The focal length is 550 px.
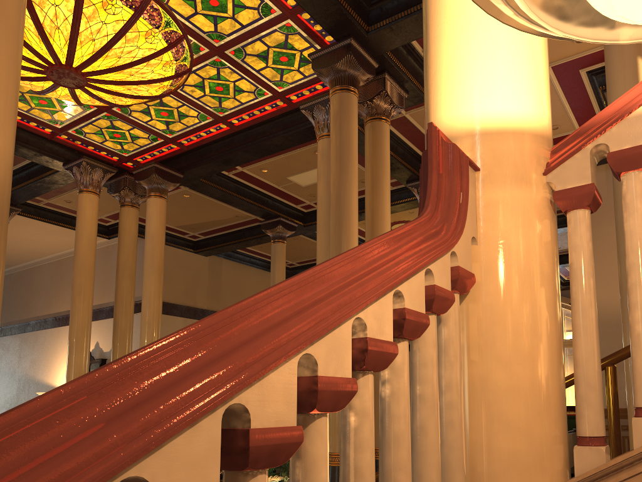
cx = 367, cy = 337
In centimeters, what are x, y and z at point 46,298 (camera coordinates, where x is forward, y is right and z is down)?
(1693, -989, -123)

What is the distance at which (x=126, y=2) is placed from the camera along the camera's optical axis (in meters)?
6.10

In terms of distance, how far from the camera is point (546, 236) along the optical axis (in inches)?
53.8

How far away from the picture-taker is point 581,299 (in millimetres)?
1332

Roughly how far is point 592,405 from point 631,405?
422 cm

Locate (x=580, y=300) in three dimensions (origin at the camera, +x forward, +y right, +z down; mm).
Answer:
(1333, 528, -91)

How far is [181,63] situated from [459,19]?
7.00 meters

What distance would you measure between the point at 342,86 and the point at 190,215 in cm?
775

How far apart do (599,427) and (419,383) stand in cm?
49

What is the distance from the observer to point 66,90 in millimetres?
7188

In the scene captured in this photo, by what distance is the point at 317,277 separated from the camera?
2.74 ft

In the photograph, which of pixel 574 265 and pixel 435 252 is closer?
pixel 435 252

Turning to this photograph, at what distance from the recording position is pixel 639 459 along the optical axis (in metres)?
1.19

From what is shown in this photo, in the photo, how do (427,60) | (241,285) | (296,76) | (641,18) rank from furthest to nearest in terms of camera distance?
1. (241,285)
2. (296,76)
3. (427,60)
4. (641,18)

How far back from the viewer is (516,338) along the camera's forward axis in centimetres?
130

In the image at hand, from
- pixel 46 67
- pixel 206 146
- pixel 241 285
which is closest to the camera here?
pixel 46 67

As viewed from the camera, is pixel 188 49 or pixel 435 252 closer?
pixel 435 252

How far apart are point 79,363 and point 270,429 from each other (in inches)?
392

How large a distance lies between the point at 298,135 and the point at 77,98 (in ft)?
10.6

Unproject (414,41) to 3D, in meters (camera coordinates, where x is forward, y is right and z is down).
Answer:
(7.17, 0.61, -3.89)

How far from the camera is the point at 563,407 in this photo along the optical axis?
135 cm

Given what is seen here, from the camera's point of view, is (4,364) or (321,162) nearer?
(321,162)

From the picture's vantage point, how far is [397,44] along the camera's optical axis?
6.77 meters
